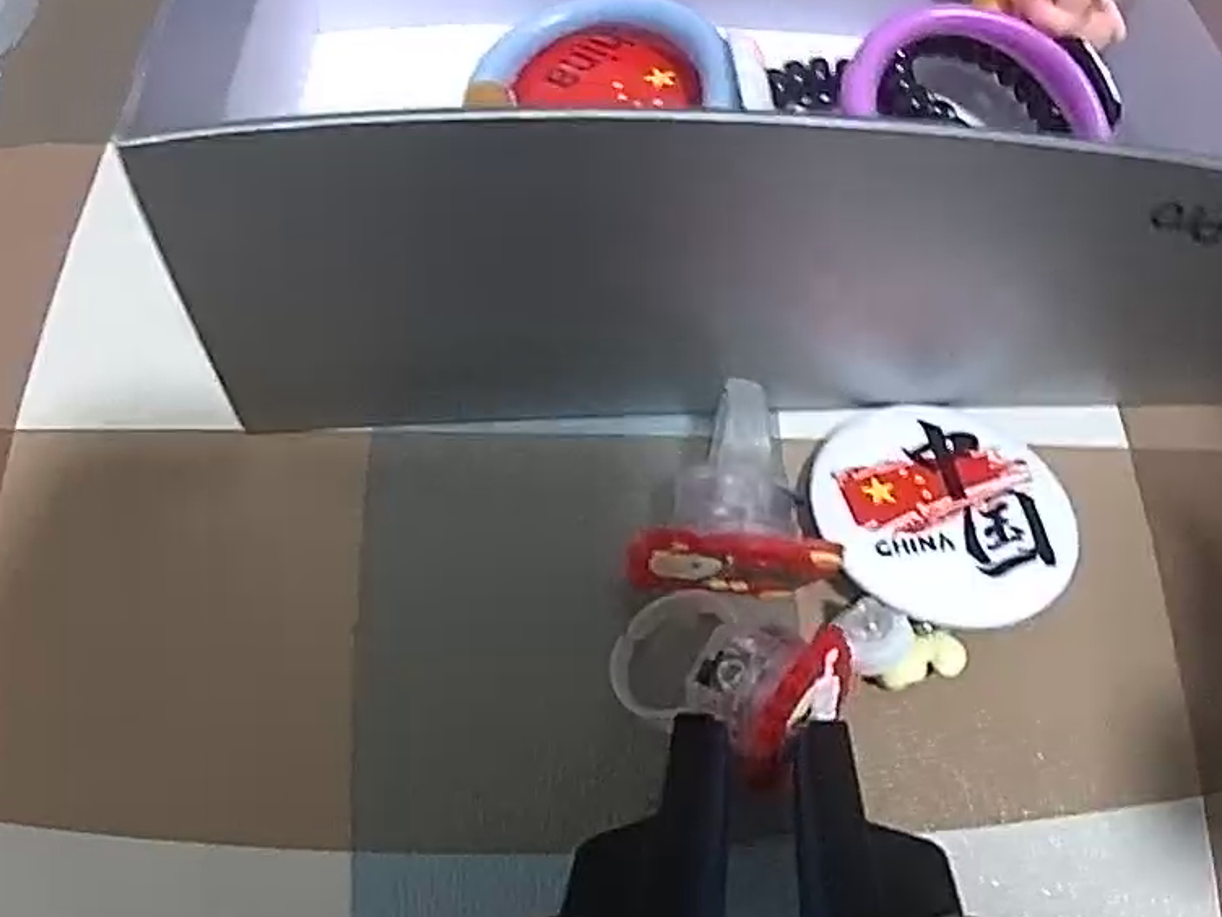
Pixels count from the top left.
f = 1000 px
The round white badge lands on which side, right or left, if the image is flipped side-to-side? Left.
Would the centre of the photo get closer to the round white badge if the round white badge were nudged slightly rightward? No.
